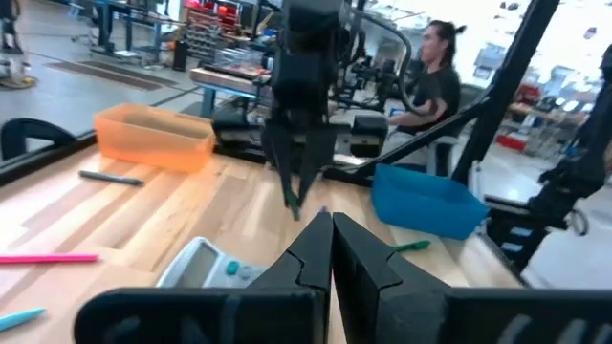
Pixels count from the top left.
Looking at the spot at pixel <582, 34> and the spot at pixel <447, 247>, what sits nearer the lens is the spot at pixel <447, 247>.
In the depth comparison of the spot at pixel <86, 261> and the spot at pixel <131, 115>, the closer one is the spot at pixel <86, 261>.
By my estimate, the spot at pixel <596, 274> is 2.505 m from the camera.
The scene depth at the spot at pixel <81, 46> is 5.343 m.
